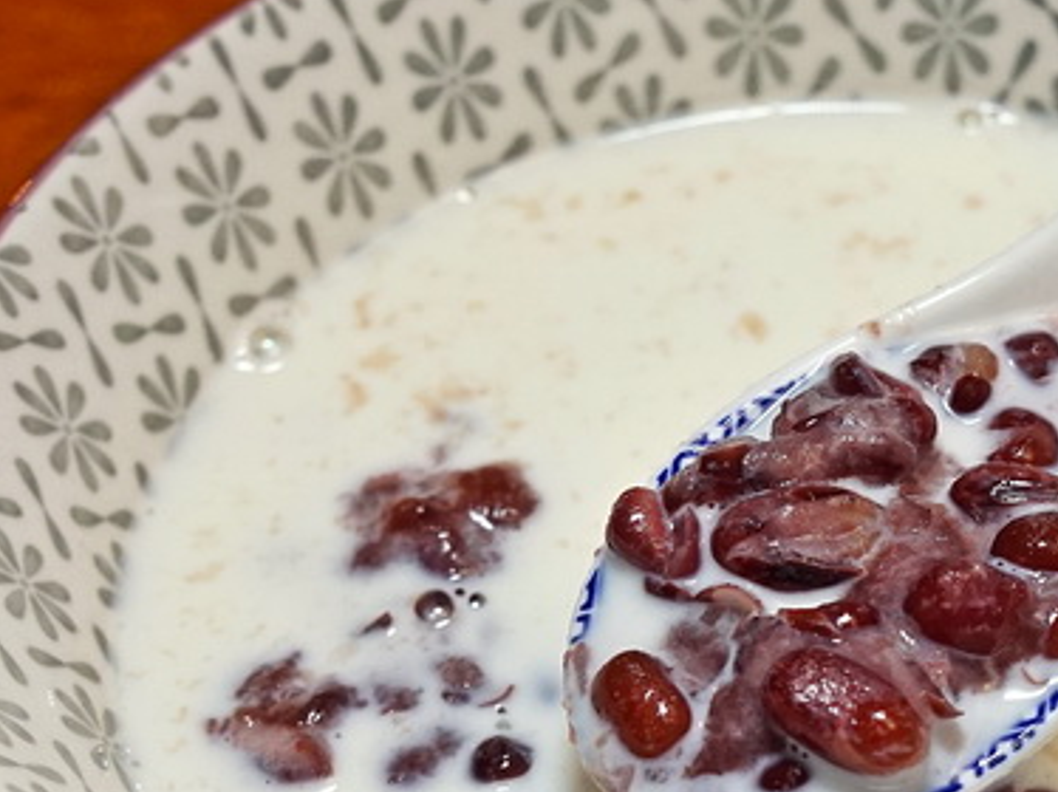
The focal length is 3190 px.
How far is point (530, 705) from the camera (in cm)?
27.1
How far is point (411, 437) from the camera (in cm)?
29.6
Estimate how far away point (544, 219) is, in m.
0.319
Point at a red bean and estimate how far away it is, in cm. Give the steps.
Location: (799, 536)
Opposite edges: (714, 544), (884, 527)
Apparent size = √((884 - 714)² + (544 - 527)²) = 171 px
Real size ≈ 1.3 cm
Depth = focal length · real size / apparent size = 3190 · 1.3 / 171 = 24.3 cm
